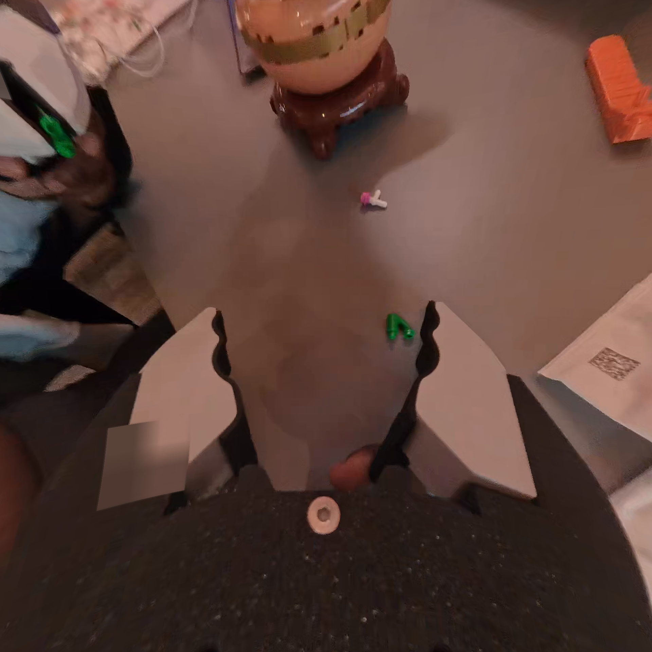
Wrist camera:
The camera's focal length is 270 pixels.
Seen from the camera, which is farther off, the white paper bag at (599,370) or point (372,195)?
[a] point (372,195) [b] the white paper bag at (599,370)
a
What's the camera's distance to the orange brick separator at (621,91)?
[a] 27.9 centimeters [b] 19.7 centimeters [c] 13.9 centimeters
c
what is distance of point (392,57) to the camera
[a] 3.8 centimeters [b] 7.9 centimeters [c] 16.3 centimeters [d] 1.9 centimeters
c
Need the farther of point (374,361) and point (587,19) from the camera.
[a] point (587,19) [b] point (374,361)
a
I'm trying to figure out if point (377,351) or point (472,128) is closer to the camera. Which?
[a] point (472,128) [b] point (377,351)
b
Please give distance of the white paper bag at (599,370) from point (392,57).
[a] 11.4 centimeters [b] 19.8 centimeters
b
